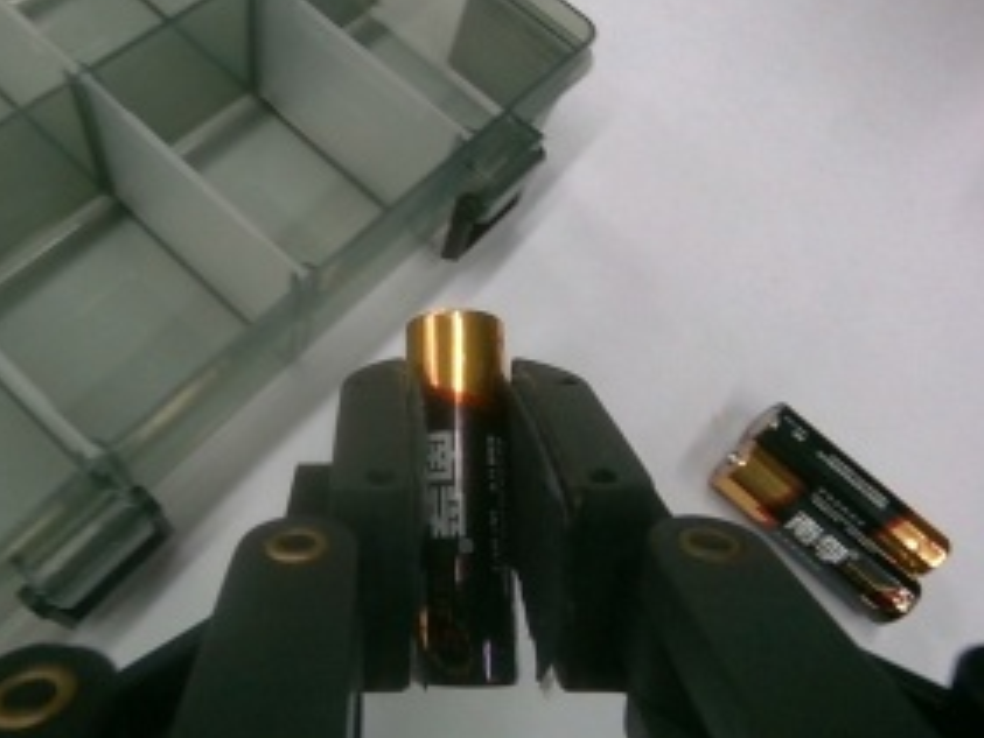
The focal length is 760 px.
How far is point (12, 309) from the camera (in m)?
0.170
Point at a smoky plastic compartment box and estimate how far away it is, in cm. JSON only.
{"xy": [36, 180], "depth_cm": 16.1}
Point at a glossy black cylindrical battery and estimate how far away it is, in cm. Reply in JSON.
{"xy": [453, 337], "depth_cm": 9.6}
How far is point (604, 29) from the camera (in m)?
0.237
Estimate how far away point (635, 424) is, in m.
0.189
